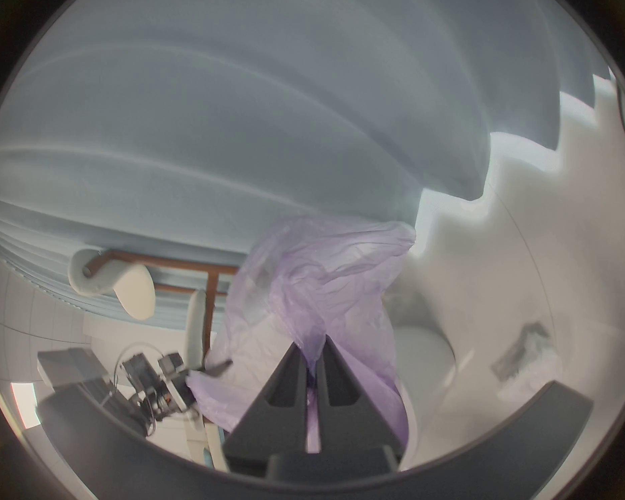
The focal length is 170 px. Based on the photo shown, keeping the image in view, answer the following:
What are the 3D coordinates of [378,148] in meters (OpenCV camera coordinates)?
(0.103, -0.159, 0.238)

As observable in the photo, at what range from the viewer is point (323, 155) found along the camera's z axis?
203 millimetres

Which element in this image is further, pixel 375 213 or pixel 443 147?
pixel 375 213

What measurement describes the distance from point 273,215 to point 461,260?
403mm

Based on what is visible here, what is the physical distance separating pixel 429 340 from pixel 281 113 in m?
0.414

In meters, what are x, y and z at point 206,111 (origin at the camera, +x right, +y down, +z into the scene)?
(-0.106, -0.138, 0.128)

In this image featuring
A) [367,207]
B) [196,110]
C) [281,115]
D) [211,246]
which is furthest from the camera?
[211,246]

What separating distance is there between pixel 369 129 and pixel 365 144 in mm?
23

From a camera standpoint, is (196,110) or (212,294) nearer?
(196,110)

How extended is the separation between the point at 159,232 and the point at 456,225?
1.946 ft

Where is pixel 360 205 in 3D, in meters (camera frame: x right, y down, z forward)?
(0.073, -0.068, 0.255)

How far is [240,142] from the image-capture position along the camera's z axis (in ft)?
0.508

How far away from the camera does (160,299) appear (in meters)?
0.624

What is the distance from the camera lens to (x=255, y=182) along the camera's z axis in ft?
0.580

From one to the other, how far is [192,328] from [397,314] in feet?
1.617

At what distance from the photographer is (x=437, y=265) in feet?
1.070

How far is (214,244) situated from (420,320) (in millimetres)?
469

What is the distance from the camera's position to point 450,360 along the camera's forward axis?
0.234 meters

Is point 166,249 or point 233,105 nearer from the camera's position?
point 233,105

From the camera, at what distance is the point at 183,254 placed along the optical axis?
379 mm

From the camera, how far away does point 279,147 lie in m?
0.176

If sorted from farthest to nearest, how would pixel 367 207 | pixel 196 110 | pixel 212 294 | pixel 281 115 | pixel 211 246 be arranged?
pixel 212 294, pixel 211 246, pixel 367 207, pixel 281 115, pixel 196 110

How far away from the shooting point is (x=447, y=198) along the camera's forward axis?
31.9 cm
